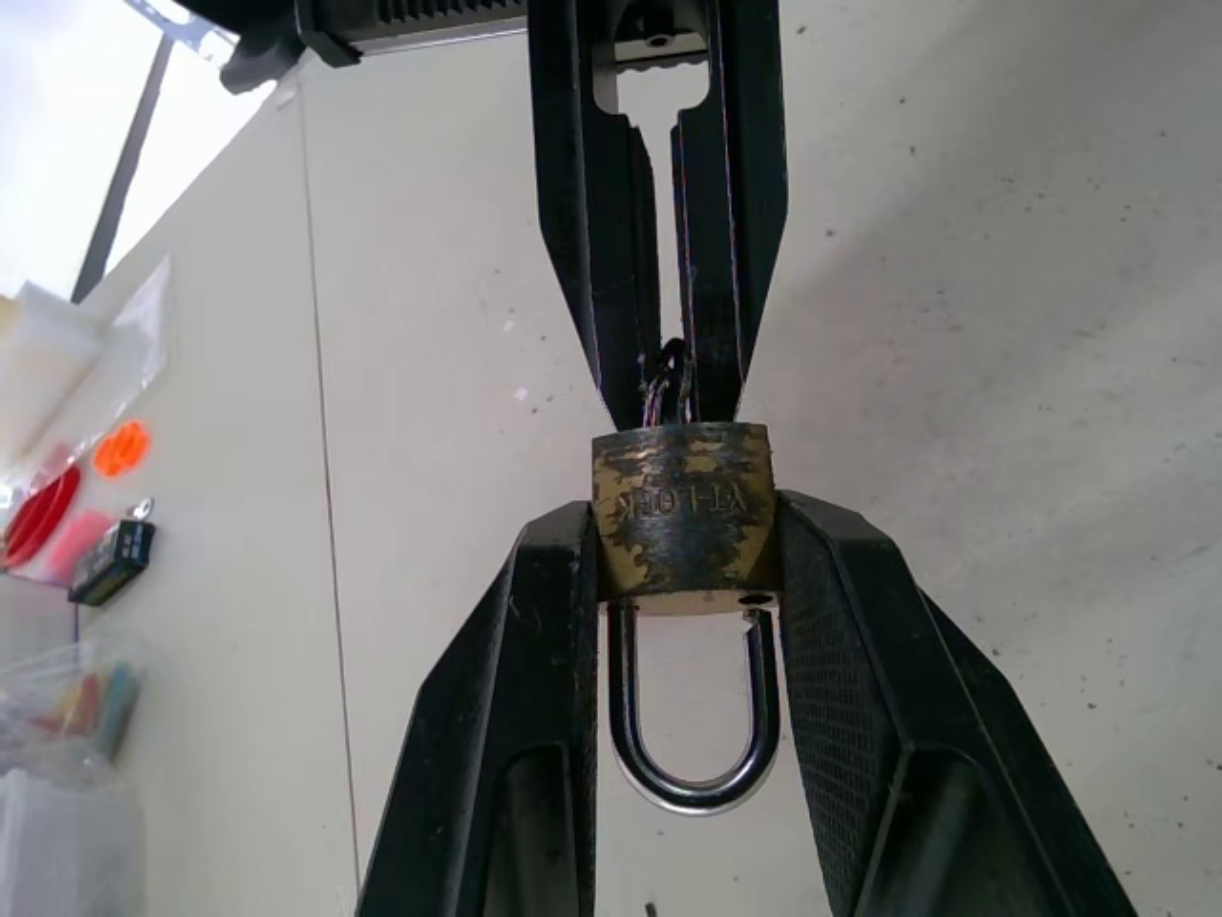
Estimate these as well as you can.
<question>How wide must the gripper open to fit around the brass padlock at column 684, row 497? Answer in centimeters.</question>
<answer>2.1 centimeters.</answer>
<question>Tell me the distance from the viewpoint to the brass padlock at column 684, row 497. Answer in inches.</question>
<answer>3.5 inches.</answer>
